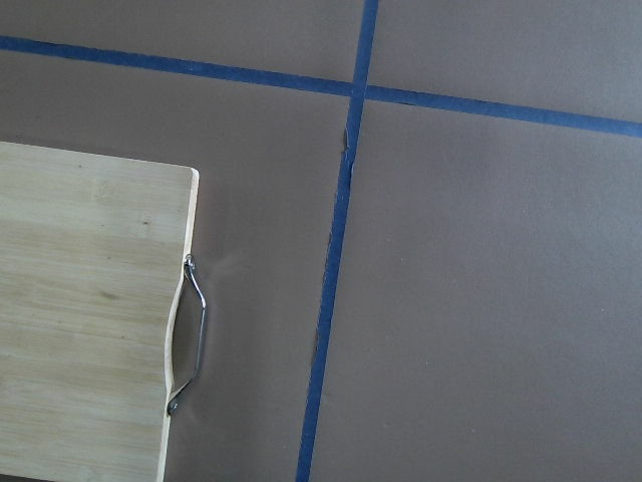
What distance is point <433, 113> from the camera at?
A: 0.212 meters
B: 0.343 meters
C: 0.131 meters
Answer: B: 0.343 meters
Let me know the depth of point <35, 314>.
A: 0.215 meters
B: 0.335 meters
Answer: B: 0.335 meters
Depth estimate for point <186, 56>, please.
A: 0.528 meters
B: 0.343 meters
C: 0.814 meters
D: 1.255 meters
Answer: B: 0.343 meters
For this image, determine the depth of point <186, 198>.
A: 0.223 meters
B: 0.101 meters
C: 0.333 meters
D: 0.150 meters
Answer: C: 0.333 meters
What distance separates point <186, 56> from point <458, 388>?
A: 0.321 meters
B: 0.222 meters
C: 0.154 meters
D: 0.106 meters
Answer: A: 0.321 meters
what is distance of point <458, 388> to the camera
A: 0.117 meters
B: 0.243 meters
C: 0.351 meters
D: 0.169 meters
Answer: C: 0.351 meters
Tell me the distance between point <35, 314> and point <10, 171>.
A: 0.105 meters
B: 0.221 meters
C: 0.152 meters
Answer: A: 0.105 meters
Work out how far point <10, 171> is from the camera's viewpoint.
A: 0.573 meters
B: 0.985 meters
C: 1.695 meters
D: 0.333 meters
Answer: D: 0.333 meters
